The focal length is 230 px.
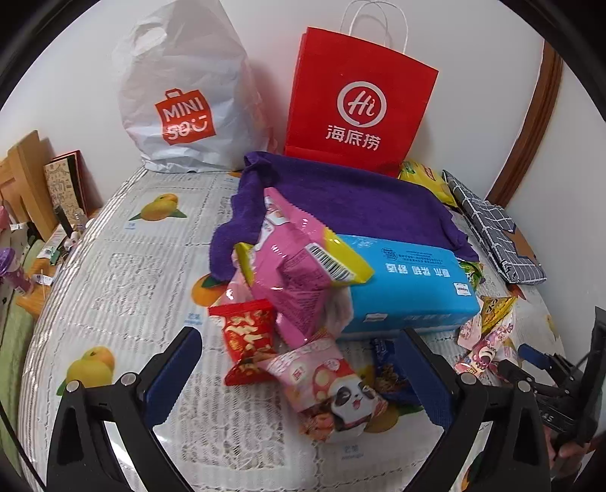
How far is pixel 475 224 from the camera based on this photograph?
39.8 centimetres

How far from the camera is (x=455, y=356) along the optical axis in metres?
0.202

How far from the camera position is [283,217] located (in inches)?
6.48

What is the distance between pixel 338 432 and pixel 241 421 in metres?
0.070

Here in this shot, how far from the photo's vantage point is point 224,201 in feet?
1.009

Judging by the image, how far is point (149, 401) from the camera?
0.055 m

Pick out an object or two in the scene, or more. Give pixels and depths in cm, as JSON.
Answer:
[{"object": "red paper bag", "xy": [360, 106], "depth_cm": 30.9}, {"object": "red packet", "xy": [246, 337], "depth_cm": 15.9}, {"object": "big pink bag", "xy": [295, 280], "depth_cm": 16.1}, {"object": "pink panda packet", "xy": [333, 390], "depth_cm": 12.1}, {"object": "white plastic bag", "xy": [186, 110], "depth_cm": 26.6}, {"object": "blue tissue pack", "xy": [409, 288], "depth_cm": 17.9}]

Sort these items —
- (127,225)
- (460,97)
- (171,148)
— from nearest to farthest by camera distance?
1. (127,225)
2. (171,148)
3. (460,97)

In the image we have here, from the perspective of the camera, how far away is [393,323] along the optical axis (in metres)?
0.174

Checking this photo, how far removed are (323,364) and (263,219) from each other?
16.3 centimetres

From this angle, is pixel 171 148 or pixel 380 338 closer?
pixel 380 338

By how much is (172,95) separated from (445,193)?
568 mm

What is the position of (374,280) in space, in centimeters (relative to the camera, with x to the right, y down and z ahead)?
(5.9, 1.4, 17.7)

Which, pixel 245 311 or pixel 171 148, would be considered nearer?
pixel 245 311

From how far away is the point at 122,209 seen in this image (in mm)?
267

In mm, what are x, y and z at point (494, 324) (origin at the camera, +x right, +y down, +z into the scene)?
(251, 78, 211)

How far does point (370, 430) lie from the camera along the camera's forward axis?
14.1 centimetres

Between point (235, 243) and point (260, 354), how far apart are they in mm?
112
